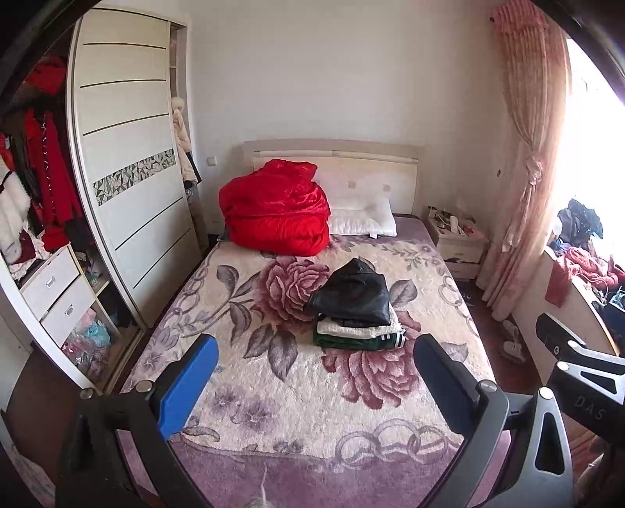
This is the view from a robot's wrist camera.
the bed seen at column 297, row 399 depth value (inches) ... 24.9
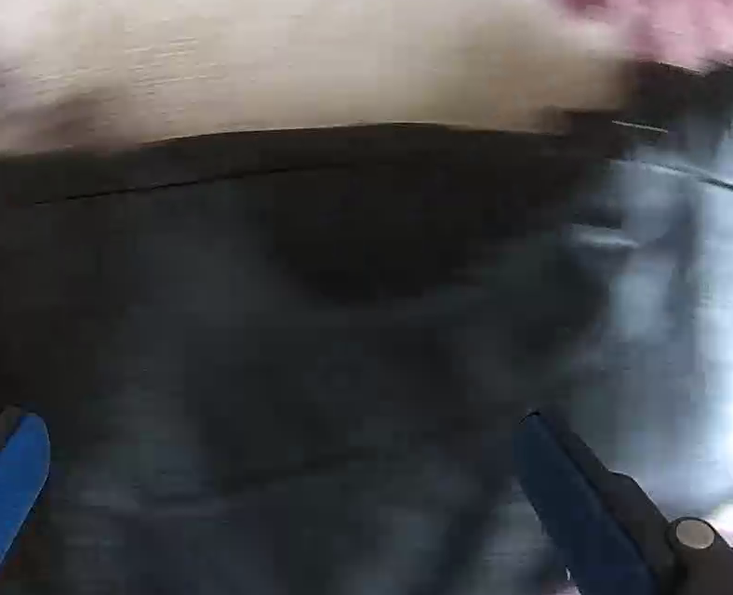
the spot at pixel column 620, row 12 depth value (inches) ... 10.5
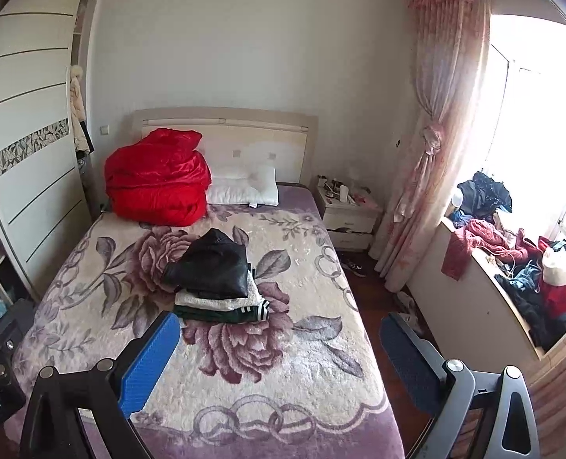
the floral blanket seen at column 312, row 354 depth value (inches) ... 34.7
